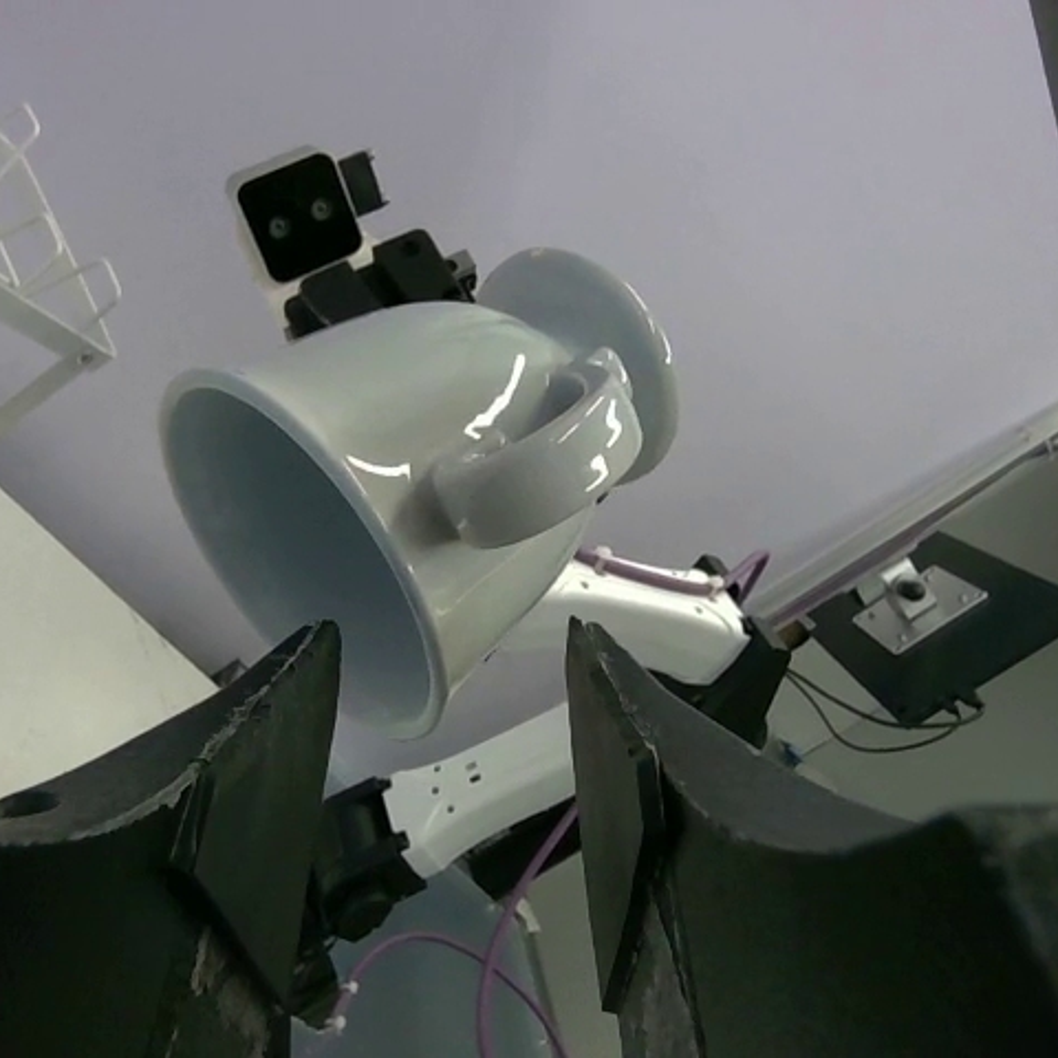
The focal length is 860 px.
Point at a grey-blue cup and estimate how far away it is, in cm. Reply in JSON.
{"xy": [397, 479], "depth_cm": 14.6}
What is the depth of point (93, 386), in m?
0.728
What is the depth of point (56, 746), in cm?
58.5
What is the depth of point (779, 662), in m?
0.542
